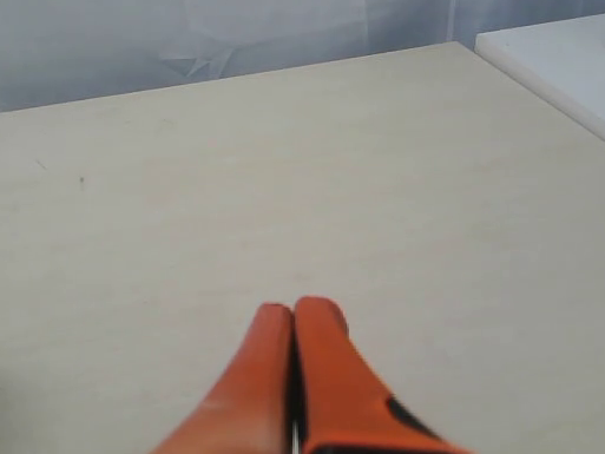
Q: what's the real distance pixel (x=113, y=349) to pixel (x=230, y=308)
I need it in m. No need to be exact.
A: 0.07 m
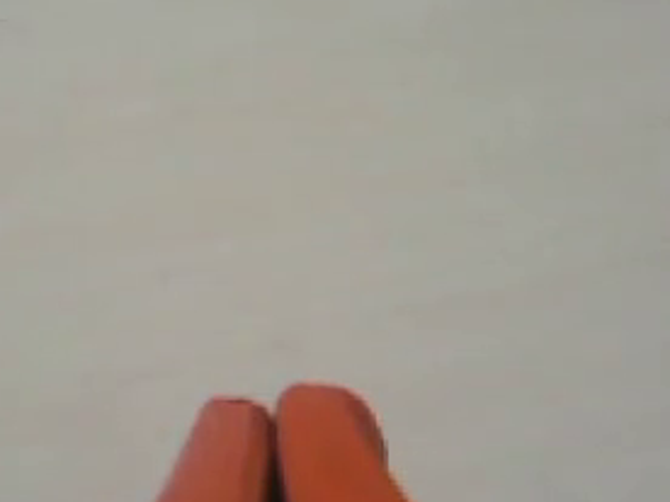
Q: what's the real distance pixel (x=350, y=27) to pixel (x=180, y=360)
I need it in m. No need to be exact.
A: 0.24 m
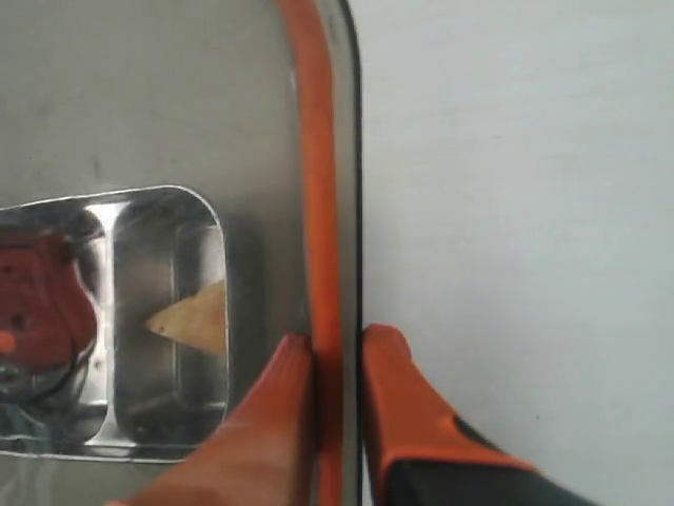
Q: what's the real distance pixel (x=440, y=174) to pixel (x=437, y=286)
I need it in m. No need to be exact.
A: 0.06 m
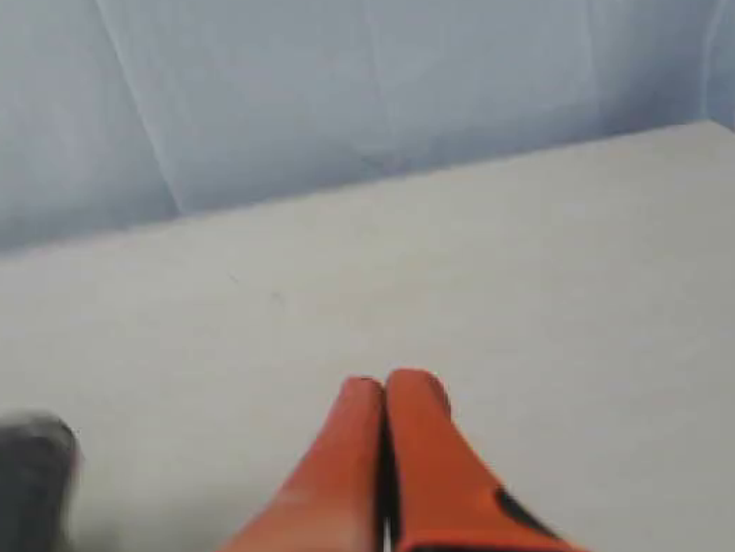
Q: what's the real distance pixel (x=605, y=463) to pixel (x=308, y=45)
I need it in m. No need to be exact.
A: 0.52 m
